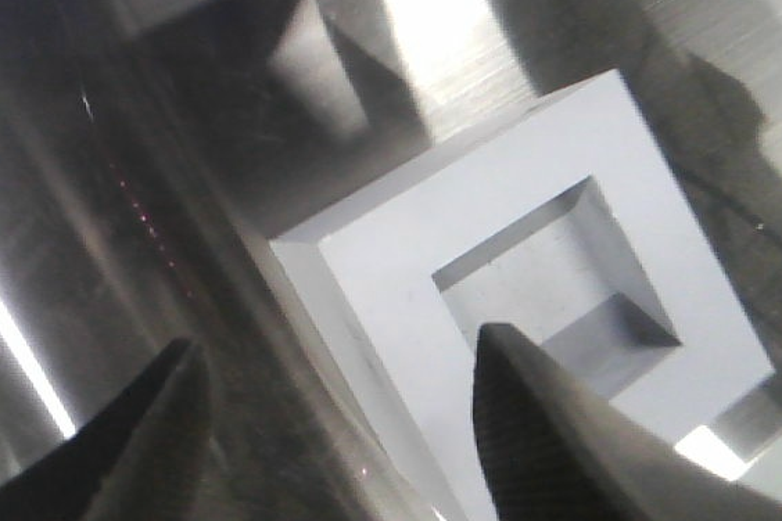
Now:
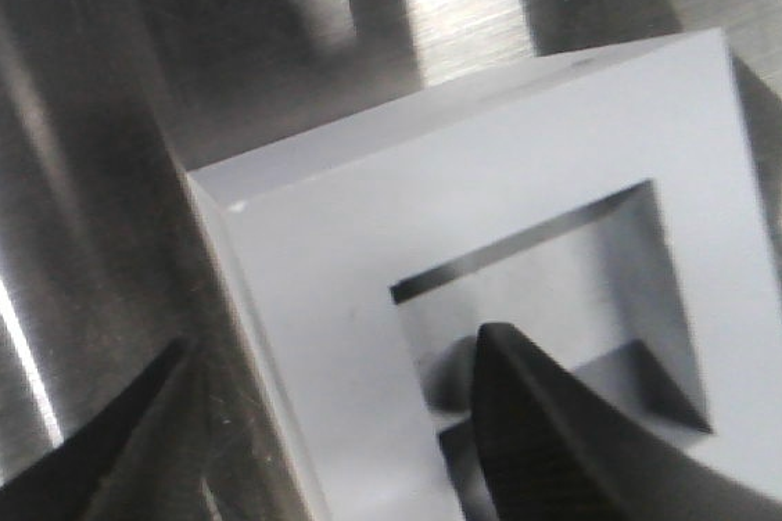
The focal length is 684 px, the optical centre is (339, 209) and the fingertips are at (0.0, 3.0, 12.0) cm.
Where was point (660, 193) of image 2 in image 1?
[599, 183]
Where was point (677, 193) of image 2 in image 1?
[610, 181]
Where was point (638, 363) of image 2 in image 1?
[622, 308]
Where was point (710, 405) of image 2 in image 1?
[675, 326]
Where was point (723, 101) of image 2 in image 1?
[631, 114]
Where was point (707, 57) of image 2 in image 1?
[611, 90]
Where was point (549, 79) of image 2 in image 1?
[512, 123]
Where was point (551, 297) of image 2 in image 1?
[547, 272]
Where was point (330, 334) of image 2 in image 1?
[398, 313]
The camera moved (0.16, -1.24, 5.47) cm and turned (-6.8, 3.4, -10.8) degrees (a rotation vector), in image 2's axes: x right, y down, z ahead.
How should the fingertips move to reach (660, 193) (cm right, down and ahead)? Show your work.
In image 1: (599, 183)
Lens distortion: small
Without the rotation = (599, 183) rotated by (6.8, -3.4, 10.8) degrees = (563, 148)
Shift in x = 563 - 660 = -97 px
Pixels from centre = 563 - 339 = 224 px
Depth = (focal length * move right - pixels from centre * move ahead) / shift = (684 * 0.16 - 224 * 5.47) / (-97) = (109.44 - 1225.28) / (-97) = -1115.84 / (-97) = 11.5 cm
Right of the camera = (x - centre x) * depth / focal length = (660 - 339) * 11.5 / 684 = 5.4 cm
Down from the camera = (y - centre y) * depth / focal length = (193 - 209) * 11.5 / 684 = -0.3 cm
Offset = (right, down, depth) - fingertips = (5.4, -0.3, 11.5) - (0.0, 3.0, 12.0) = (5.4, -3.3, -0.5) cm
Between the fingers? no
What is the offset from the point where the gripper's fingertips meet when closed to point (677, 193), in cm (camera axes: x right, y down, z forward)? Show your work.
In image 1: (610, 181)
Lens distortion: small
Without the rotation = (610, 181) rotated by (6.8, -3.4, 10.8) degrees = (574, 148)
Shift in x = 574 - 677 = -103 px
Pixels from centre = 574 - 339 = 235 px
Depth = (focal length * move right - pixels from centre * move ahead) / shift = (684 * 0.16 - 235 * 5.47) / (-103) = (109.44 - 1285.45) / (-103) = -1176.01 / (-103) = 11.4 cm
Right of the camera = (x - centre x) * depth / focal length = (677 - 339) * 11.4 / 684 = 5.6 cm
Down from the camera = (y - centre y) * depth / focal length = (193 - 209) * 11.4 / 684 = -0.3 cm
Offset = (right, down, depth) - fingertips = (5.6, -0.3, 11.4) - (0.0, 3.0, 12.0) = (5.6, -3.3, -0.6) cm
Between the fingers? no
